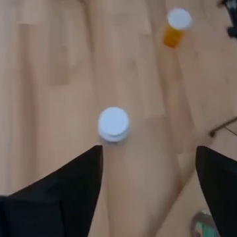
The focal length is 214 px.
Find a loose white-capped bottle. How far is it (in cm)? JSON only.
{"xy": [112, 124], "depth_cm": 31.4}
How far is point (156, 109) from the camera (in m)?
0.424
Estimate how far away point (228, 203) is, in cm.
7.8
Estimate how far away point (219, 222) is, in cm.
8.5
